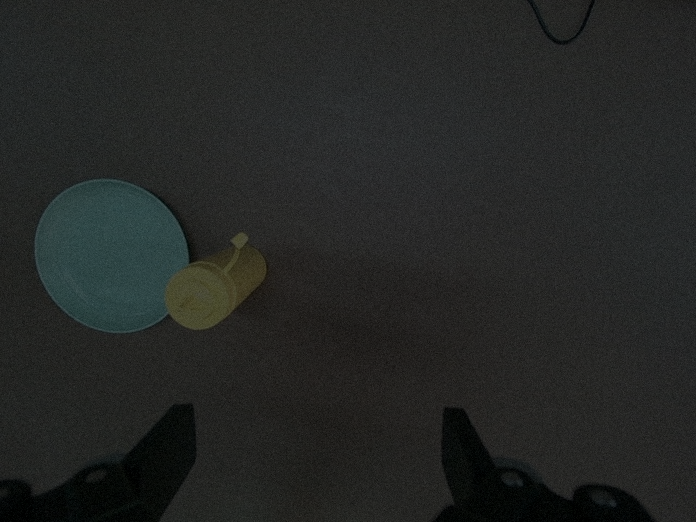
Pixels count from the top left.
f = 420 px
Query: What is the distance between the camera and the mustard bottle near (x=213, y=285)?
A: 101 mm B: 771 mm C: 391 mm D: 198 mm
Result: C
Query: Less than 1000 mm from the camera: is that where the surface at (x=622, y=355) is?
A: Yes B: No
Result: A
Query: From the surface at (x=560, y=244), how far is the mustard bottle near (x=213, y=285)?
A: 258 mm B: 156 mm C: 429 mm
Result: C
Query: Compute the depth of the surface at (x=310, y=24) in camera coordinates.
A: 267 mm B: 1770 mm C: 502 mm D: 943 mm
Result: C
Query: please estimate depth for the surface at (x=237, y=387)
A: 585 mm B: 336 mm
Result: A
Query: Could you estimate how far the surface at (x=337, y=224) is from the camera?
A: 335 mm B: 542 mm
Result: B
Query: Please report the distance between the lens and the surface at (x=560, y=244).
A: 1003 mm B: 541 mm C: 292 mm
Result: B
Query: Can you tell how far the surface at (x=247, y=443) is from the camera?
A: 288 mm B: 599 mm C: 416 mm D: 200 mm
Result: B
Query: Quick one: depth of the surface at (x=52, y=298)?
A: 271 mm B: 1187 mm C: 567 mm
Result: C
